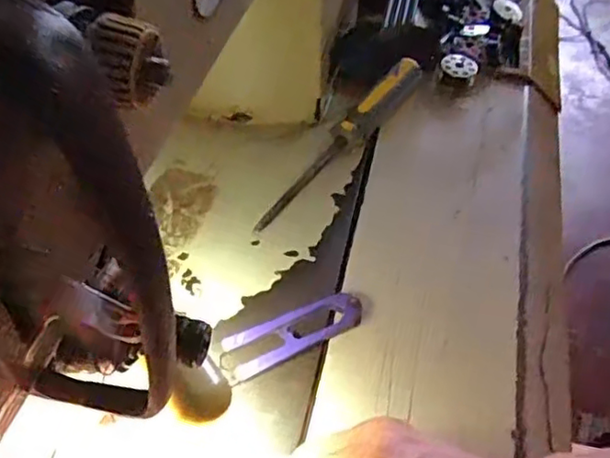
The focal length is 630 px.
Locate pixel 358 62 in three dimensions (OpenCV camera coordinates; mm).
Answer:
(36, -112, 423)

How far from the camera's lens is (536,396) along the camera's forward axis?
306 mm

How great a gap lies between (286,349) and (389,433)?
0.08 meters

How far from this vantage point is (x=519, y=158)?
400 mm

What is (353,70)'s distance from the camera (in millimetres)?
424

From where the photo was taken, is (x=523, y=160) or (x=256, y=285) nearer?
(x=256, y=285)

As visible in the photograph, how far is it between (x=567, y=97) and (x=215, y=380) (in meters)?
1.67

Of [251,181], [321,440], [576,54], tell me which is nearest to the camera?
[321,440]

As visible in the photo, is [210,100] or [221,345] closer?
[221,345]

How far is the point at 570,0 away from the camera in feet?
6.34

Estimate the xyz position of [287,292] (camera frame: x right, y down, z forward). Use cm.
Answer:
(-0.9, 3.3, 32.6)

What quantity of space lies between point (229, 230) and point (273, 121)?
9.4 cm

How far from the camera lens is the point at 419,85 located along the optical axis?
1.387 feet

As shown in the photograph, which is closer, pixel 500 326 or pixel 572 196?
pixel 500 326

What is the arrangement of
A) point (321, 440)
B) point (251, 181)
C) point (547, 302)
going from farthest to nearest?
1. point (251, 181)
2. point (547, 302)
3. point (321, 440)

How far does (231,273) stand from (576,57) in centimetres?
172.8

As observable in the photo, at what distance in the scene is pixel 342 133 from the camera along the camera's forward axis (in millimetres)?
386

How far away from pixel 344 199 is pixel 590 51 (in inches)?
66.14

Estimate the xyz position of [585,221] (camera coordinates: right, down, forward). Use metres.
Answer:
(0.668, -0.019, 1.501)

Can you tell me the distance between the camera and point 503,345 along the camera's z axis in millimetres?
317

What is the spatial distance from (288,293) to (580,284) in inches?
43.35

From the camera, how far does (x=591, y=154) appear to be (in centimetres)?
151.3

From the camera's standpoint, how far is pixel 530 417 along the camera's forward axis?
0.973ft
